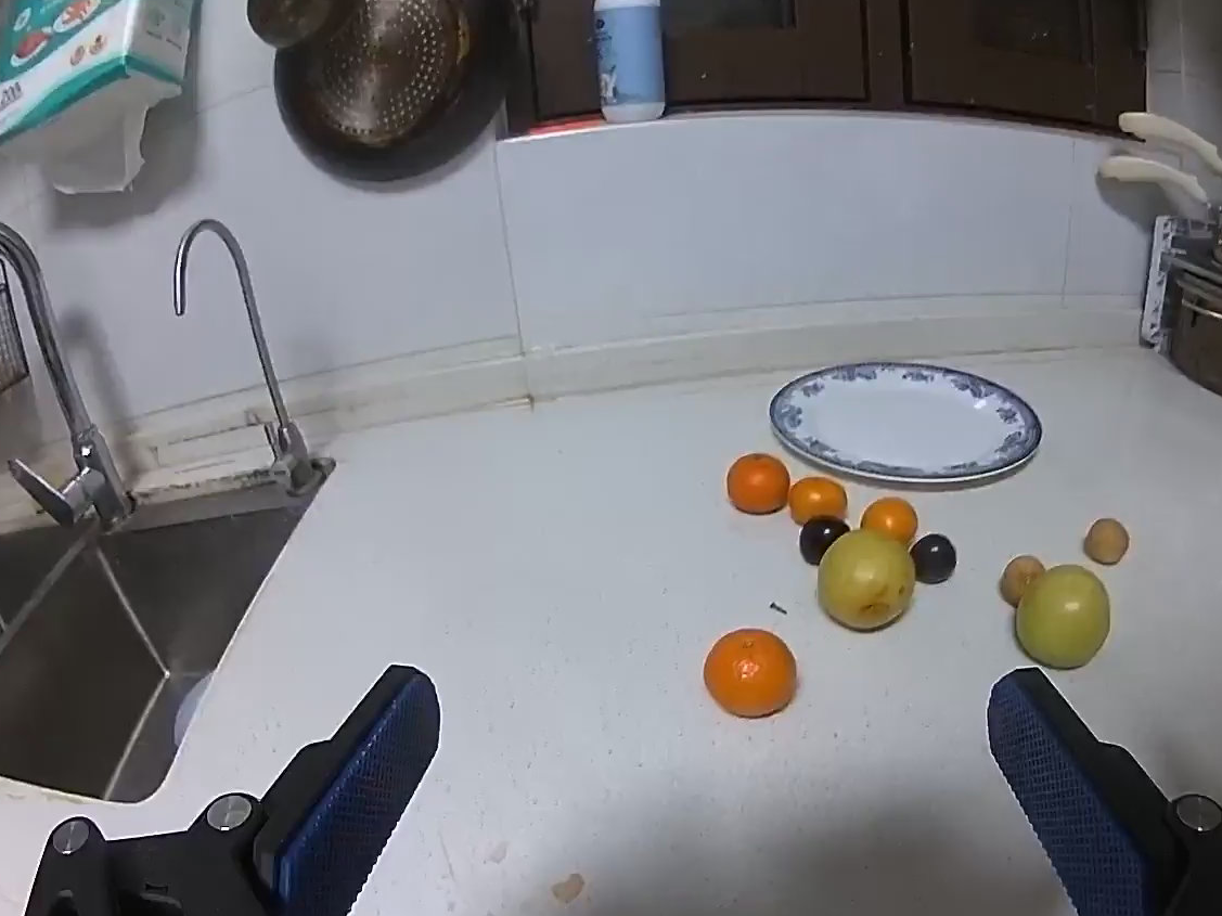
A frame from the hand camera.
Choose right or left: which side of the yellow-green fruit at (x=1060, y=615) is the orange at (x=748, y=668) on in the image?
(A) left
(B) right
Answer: A
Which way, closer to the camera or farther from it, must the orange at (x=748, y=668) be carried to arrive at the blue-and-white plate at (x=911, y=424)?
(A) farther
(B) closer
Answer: A
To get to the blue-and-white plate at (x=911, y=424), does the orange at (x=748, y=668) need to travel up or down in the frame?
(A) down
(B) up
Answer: B
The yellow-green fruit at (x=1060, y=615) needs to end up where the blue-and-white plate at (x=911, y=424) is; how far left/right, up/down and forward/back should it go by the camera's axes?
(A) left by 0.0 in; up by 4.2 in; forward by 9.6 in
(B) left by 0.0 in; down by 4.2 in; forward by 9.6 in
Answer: A
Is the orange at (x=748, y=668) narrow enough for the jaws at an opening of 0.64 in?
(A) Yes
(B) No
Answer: B
